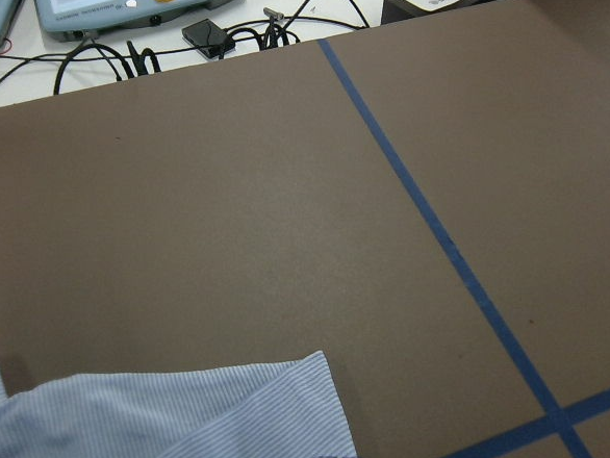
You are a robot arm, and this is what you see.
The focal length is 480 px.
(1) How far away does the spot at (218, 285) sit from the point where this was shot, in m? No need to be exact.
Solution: 0.33 metres.
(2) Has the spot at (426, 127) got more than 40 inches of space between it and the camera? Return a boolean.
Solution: False
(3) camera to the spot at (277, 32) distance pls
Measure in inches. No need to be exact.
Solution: 22 inches.
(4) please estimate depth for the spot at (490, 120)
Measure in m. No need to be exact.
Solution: 0.43 metres.
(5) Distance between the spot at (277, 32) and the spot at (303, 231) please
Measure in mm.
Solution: 315 millimetres.
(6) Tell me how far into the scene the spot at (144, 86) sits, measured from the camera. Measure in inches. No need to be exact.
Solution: 18 inches.
